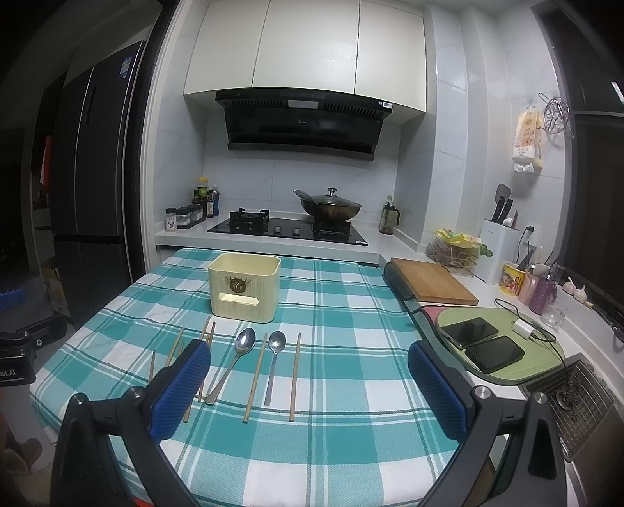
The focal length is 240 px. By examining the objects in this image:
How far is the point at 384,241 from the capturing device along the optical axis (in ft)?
3.92

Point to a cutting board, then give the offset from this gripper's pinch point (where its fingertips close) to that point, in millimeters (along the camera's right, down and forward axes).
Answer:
(433, 281), offset (395, 1, 554)

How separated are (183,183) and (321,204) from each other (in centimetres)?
78.4

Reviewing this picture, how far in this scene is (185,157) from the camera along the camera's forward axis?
1.10 metres

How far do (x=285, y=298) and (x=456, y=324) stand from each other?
0.45 metres

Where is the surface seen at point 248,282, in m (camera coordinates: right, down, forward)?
(-0.128, 0.028, 0.508)

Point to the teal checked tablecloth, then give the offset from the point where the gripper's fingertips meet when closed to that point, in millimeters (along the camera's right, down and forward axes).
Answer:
(351, 429), offset (65, 206, 172)

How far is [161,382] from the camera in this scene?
0.07m

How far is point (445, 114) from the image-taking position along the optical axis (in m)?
0.81

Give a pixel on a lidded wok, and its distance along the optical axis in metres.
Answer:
(330, 207), 1.090 metres

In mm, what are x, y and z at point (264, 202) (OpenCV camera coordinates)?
(-279, -429, 1471)

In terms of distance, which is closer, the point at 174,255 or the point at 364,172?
the point at 174,255

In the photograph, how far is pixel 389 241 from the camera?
47.41 inches

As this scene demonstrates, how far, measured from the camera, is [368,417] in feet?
1.06

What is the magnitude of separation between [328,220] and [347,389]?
2.974ft

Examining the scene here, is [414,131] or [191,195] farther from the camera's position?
[191,195]

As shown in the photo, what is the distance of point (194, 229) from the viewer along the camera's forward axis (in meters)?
1.08

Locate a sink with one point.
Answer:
[577,406]

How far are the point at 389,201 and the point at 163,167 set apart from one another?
4.263 ft

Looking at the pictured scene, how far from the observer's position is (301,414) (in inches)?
12.81

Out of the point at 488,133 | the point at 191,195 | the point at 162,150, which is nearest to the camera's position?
the point at 488,133

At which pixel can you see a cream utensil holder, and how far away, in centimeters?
(245,289), 51.6 centimeters
